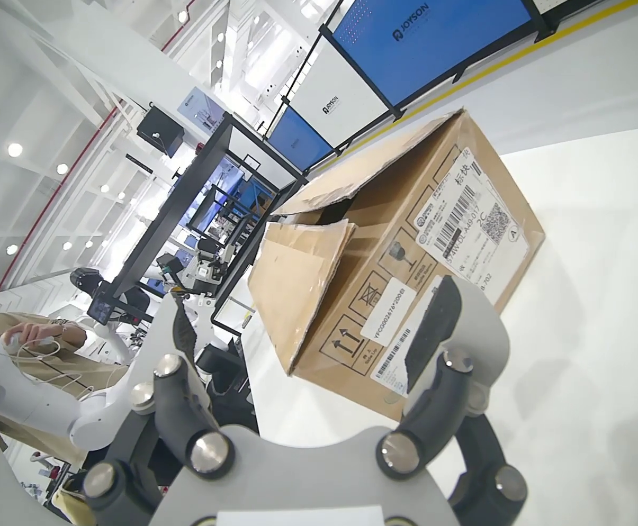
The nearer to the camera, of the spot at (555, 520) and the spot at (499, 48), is the spot at (555, 520).
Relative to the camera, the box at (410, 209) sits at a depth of 7.3 in.
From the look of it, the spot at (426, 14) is 73.2 in from the camera.
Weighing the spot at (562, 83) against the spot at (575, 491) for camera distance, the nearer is the spot at (575, 491).
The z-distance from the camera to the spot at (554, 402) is 7.0 in.
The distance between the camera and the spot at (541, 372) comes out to 7.7 in.
